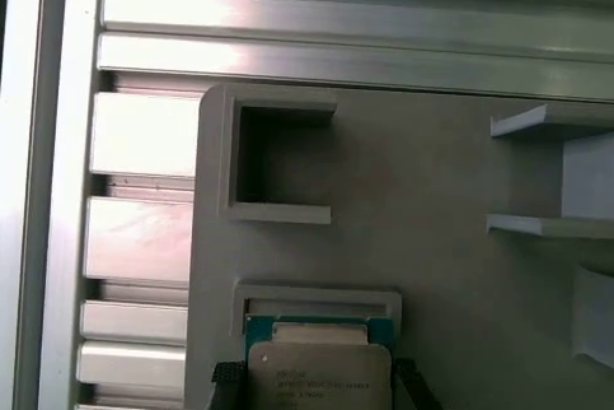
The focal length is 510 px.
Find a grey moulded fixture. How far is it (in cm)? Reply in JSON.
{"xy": [579, 171], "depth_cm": 17.5}
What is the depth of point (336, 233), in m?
0.185
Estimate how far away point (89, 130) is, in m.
0.193
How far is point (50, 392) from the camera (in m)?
0.191
